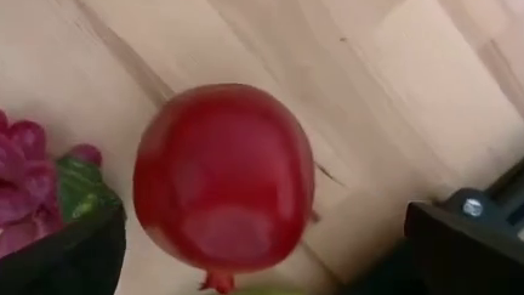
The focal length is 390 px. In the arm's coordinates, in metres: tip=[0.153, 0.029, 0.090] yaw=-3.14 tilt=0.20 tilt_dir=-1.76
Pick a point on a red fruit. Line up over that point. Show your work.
Red fruit: pixel (223, 177)
Spot straight below the gripper: (262, 189)
Gap right in the picture ≈ -0.013 m
Gap up in the picture ≈ 0.004 m
Picture right, in the arm's axes = (cos(yaw), sin(yaw)) = (cos(-3.14), sin(-3.14)) = (-1.000, -0.002)
Picture up, in the arm's axes = (-sin(yaw), cos(yaw)) = (0.002, -1.000)
Move = gap right × picture right + gap up × picture up = -0.013 × (-1.000, -0.002) + 0.004 × (0.002, -1.000) = (0.013, -0.004) m
New position = tip + move = (0.153, 0.029) + (0.013, -0.004) = (0.166, 0.025) m
Length of the move = √(0.013² + (-0.004)²) = 0.014 m
Lined up before moving (within 0.02 m)? 0.014 < 0.02, so yes
